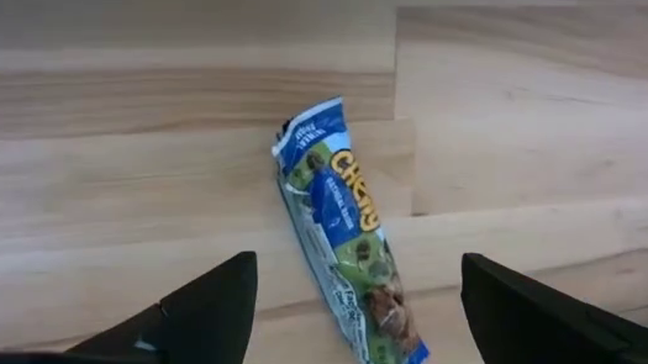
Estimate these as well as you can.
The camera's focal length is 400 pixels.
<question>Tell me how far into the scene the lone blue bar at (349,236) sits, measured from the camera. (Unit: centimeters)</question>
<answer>Roughly 15.1 centimeters.</answer>
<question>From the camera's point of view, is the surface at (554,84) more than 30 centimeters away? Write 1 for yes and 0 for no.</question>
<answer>0</answer>
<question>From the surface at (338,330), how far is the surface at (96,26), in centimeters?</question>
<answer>Roughly 16.0 centimeters.</answer>
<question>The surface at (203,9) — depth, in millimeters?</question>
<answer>Roughly 145 millimeters.</answer>
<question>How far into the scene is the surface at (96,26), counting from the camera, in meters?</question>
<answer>Roughly 0.141 meters.</answer>
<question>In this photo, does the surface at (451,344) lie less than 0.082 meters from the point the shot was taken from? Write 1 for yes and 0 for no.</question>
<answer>0</answer>
